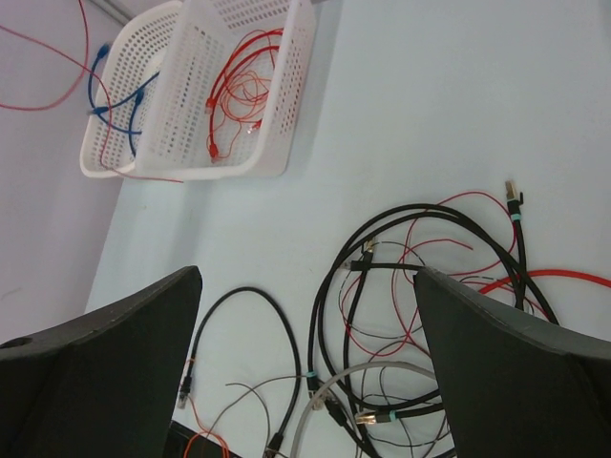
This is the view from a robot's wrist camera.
Seen from the camera, the point at (314, 285) lies at a depth of 19.2 inches.
Between the point at (34, 149) and the point at (292, 77), the one closer to the camera is the point at (292, 77).
The estimated depth of the point at (385, 387) from the camera is 16.2 inches.
The point at (198, 197) has a depth from the camera of 25.5 inches.
distance from the point at (292, 77) to the point at (385, 387) is roughly 16.4 inches
